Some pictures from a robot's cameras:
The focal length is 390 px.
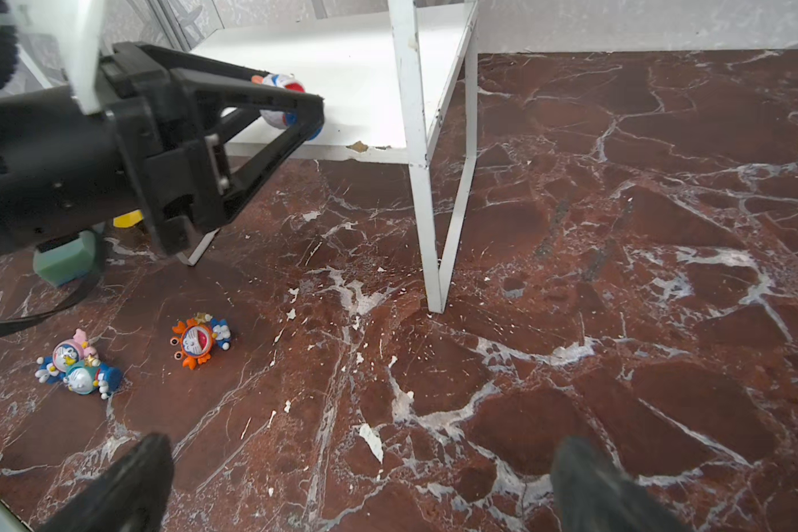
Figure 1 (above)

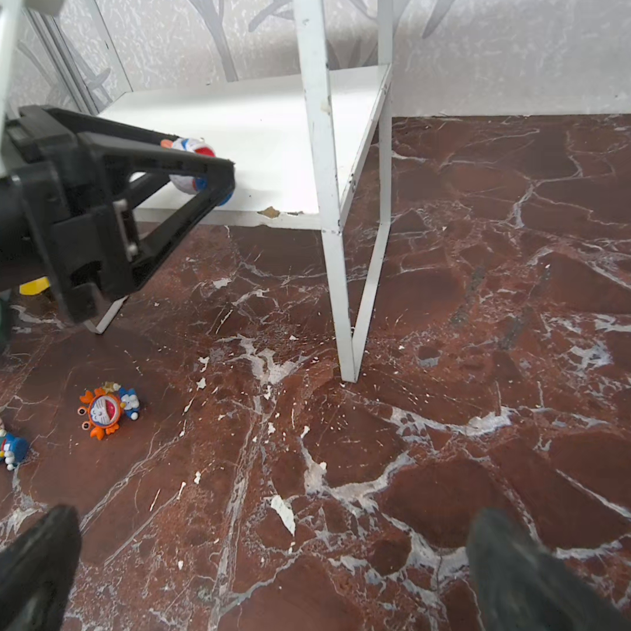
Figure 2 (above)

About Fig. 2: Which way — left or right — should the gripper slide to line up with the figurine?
left

